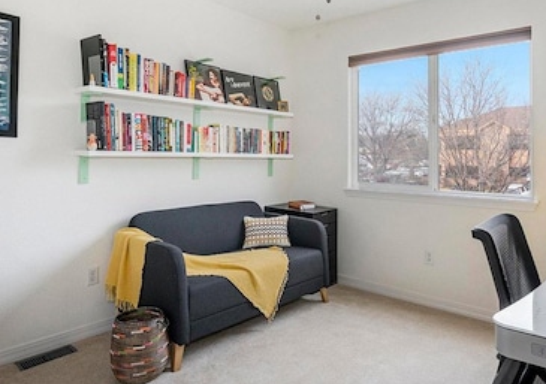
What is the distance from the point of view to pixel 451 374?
218 centimetres

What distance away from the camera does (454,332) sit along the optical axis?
268 cm

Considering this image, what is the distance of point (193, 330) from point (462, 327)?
70.5 inches

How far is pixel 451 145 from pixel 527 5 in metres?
1.13

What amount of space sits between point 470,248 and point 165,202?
2348mm

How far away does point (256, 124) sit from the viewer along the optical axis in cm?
387

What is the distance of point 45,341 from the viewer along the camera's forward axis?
2723 mm

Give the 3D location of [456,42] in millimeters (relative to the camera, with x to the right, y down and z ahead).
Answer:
(1444, -1171, 2939)

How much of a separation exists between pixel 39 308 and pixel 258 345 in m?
1.33

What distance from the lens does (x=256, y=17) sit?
371 centimetres

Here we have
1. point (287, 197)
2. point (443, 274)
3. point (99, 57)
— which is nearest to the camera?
point (99, 57)

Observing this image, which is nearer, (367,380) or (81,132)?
(367,380)

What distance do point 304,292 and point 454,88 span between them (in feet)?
6.50

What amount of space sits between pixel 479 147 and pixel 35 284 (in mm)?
3142

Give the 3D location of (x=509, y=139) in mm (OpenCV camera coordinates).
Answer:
(1757, -389, 2788)

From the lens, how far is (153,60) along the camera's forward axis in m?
3.05

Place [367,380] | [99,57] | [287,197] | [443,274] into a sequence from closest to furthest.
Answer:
[367,380], [99,57], [443,274], [287,197]

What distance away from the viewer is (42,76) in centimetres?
261

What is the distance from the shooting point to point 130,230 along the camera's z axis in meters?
2.91

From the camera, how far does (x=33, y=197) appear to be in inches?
104

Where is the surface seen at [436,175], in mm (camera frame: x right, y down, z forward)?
(1349, -140, 3183)

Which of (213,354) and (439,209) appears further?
(439,209)

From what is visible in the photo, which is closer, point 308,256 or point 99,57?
point 99,57
